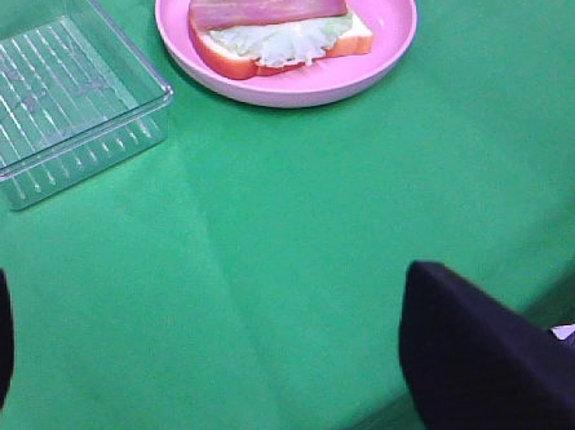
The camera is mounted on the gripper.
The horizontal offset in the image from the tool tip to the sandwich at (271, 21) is 2.4 inches to the right.
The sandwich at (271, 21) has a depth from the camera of 20.0 inches.
